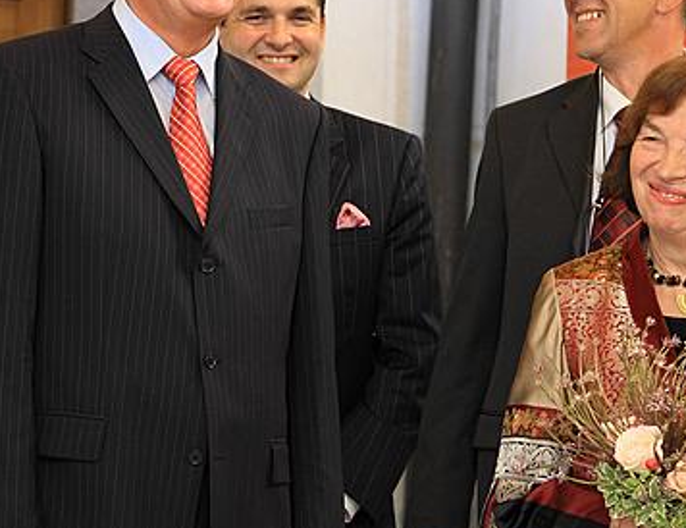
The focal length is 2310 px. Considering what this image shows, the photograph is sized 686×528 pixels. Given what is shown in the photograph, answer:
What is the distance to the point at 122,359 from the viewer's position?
2953mm

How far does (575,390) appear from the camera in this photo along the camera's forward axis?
311 centimetres

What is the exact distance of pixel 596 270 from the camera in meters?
3.21

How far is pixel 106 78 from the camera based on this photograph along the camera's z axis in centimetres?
303

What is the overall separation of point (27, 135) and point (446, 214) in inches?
156

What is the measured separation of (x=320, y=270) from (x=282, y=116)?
0.22m

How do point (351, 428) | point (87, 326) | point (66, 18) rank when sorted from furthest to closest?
point (66, 18)
point (351, 428)
point (87, 326)

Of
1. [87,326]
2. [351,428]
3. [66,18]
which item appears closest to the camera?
[87,326]

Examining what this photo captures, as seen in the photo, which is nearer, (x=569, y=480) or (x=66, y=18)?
(x=569, y=480)

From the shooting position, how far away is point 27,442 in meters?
2.90

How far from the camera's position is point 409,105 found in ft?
22.6

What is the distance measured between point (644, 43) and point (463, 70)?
310cm

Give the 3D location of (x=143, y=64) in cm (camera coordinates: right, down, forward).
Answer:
(-26, -26, 307)

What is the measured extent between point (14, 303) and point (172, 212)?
24 centimetres

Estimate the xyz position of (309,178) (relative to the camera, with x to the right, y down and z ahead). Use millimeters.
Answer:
(-47, -119, 3226)

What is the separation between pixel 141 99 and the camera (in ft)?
9.94

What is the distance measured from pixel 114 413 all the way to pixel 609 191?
0.82 m

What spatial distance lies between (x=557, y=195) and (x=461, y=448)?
0.43 metres

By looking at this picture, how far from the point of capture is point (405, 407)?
3643mm

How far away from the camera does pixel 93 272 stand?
2954mm

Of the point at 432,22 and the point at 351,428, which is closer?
the point at 351,428

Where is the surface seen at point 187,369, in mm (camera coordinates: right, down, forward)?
(-200, 135, 2986)

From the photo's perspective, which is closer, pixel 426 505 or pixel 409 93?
pixel 426 505
